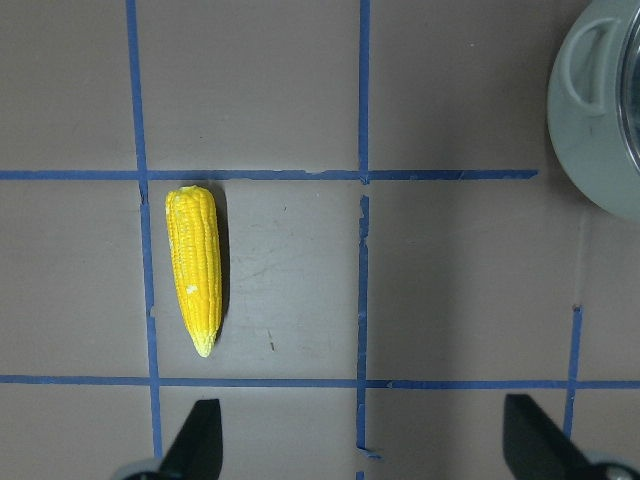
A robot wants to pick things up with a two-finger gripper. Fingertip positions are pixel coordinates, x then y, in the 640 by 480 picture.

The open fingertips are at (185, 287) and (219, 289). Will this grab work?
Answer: No

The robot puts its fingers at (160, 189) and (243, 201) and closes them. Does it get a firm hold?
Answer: No

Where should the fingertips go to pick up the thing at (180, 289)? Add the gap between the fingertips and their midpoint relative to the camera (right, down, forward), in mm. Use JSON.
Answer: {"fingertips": [[171, 274], [232, 270]], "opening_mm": 67, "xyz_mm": [-133, 36, 502]}

